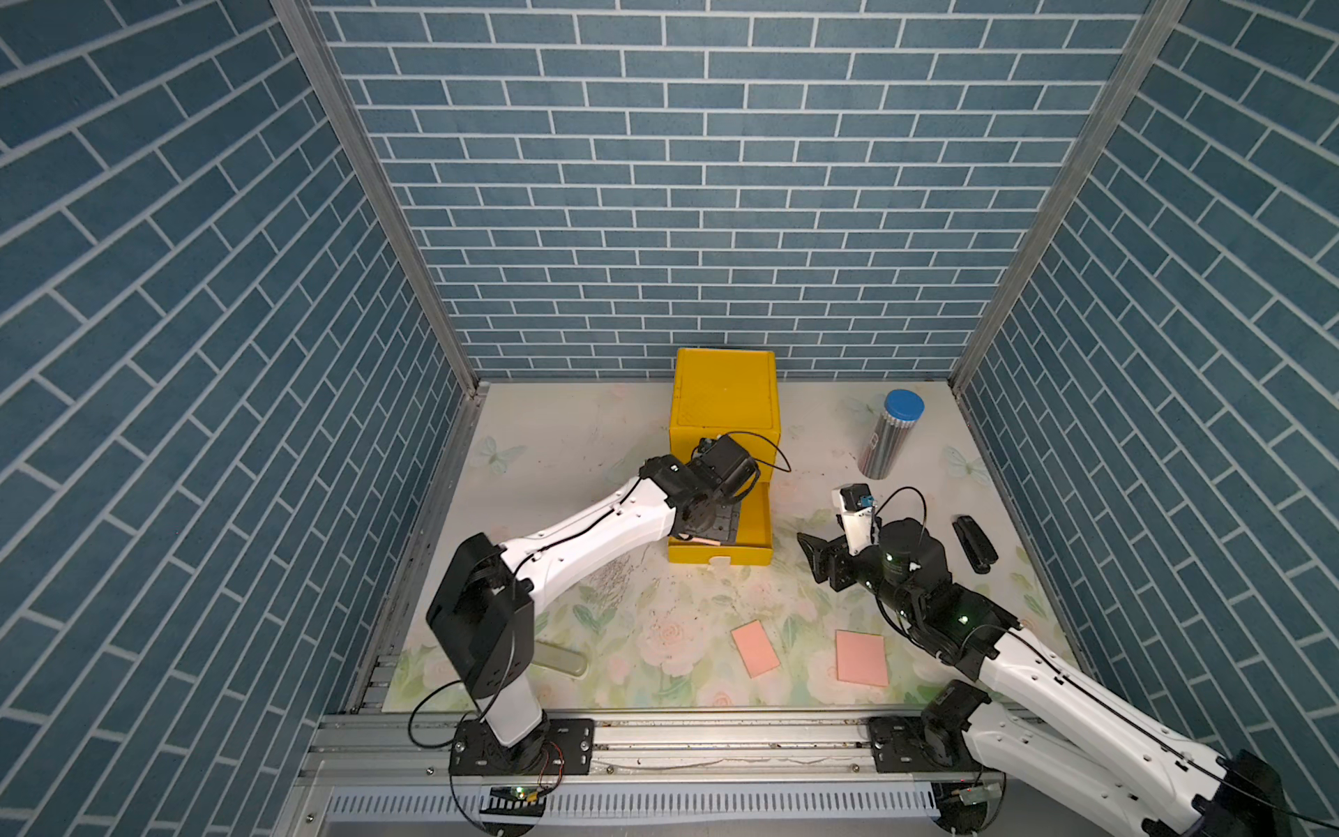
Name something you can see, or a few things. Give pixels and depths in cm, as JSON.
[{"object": "blue-capped striped cylinder", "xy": [885, 444], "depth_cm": 98.2}, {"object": "translucent green eraser block", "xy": [572, 662], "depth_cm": 80.0}, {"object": "black stapler", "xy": [980, 553], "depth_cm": 92.5}]
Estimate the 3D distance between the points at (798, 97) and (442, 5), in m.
0.53
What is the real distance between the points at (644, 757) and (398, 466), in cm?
67.7
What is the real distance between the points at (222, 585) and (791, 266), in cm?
100.9
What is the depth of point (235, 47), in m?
0.63
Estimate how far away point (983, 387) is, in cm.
118.9
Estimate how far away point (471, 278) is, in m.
1.05
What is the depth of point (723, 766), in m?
0.74
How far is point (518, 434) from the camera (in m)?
1.13
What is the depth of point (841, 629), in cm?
86.6
